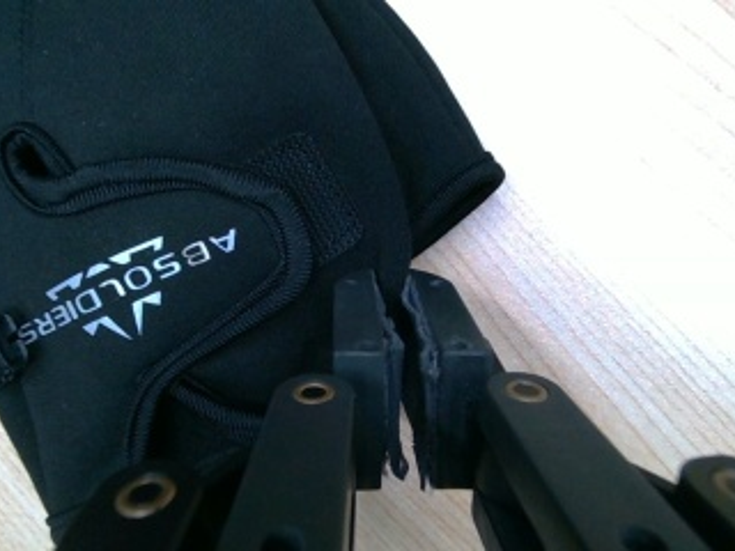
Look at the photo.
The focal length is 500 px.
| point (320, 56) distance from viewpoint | 0.085 meters |
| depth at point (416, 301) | 0.085 meters |
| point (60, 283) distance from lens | 0.079 meters |
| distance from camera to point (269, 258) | 0.081 meters |
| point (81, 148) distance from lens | 0.081 meters |
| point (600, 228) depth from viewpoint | 0.116 meters |
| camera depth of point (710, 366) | 0.114 meters |
